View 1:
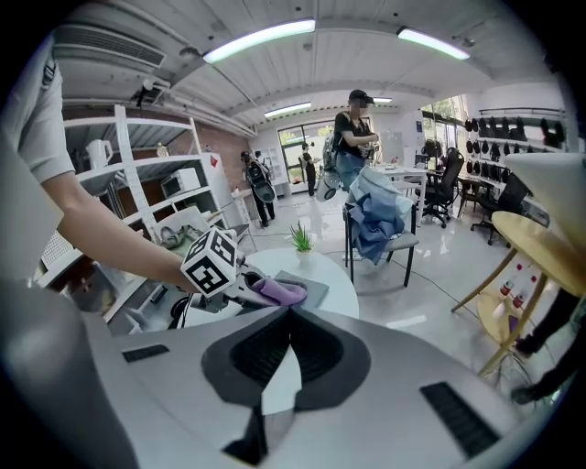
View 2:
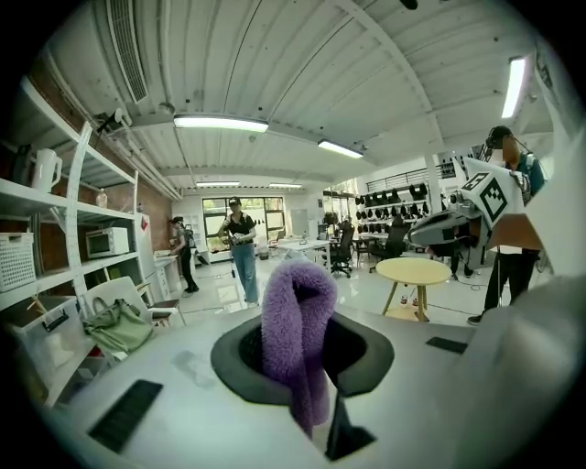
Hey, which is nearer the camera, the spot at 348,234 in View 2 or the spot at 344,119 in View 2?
spot at 344,119 in View 2

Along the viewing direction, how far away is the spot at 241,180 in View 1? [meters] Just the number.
3.76

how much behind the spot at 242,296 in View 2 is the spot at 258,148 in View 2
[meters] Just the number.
0.47

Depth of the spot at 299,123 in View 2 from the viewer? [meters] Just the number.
2.03

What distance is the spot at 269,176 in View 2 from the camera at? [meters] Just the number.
3.87

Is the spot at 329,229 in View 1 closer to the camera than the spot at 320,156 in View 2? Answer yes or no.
Yes.

